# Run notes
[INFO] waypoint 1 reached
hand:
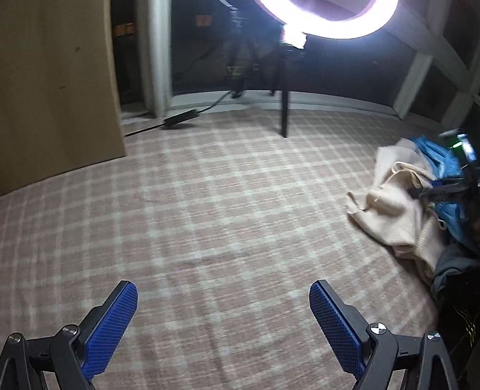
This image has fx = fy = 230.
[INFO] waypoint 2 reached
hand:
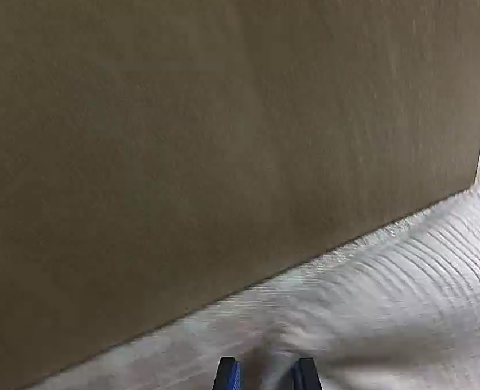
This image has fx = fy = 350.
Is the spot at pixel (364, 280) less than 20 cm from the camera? yes
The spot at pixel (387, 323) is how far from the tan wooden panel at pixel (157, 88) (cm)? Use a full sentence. The distance separating the tan wooden panel at pixel (157, 88) and the spot at pixel (387, 323) is roughly 10.8 cm.
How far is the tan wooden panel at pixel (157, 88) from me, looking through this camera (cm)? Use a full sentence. From the viewpoint of this photo, the tan wooden panel at pixel (157, 88) is 9.0 cm away.
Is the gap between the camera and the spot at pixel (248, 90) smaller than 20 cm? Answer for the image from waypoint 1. no
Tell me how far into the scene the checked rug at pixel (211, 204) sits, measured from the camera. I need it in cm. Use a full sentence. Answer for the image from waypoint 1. The distance between the lens and the checked rug at pixel (211, 204) is 28.7 cm.
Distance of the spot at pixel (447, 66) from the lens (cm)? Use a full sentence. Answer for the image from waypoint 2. Relative to the camera, the spot at pixel (447, 66) sits at a depth of 10.0 cm.
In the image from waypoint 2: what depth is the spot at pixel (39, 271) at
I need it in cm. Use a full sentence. The distance from the camera to the spot at pixel (39, 271) is 10.7 cm.
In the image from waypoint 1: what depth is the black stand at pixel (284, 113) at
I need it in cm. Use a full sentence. Seen from the camera, the black stand at pixel (284, 113) lies at a depth of 38.6 cm.
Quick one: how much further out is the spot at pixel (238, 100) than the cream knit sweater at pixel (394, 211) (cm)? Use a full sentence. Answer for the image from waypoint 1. Relative to the camera, the spot at pixel (238, 100) is deeper than the cream knit sweater at pixel (394, 211) by 17.5 cm.
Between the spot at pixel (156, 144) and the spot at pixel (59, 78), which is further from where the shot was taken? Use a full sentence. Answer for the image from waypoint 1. Between the spot at pixel (156, 144) and the spot at pixel (59, 78), the one that lies farther from the camera is the spot at pixel (156, 144).
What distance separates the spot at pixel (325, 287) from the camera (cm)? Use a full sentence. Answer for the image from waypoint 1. The camera sees the spot at pixel (325, 287) at a depth of 9.3 cm.
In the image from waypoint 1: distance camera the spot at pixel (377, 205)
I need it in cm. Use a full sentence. The camera is separated from the spot at pixel (377, 205) by 31.2 cm.
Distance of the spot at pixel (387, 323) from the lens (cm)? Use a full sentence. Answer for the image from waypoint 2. In camera coordinates, the spot at pixel (387, 323) has a depth of 11.2 cm.
